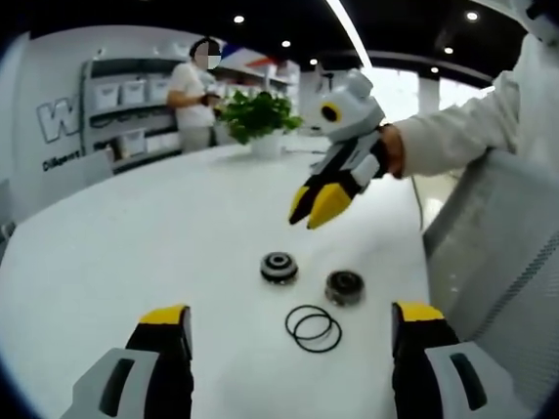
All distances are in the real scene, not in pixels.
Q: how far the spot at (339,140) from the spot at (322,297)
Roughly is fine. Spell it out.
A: Nineteen centimetres
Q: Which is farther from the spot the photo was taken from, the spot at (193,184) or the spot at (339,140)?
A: The spot at (193,184)
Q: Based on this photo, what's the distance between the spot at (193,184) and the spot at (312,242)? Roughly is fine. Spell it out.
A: Forty-three centimetres
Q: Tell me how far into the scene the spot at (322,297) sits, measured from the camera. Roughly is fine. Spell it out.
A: Twenty centimetres
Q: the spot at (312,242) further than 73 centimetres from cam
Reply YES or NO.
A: NO
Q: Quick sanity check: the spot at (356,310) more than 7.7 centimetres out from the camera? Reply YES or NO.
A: YES
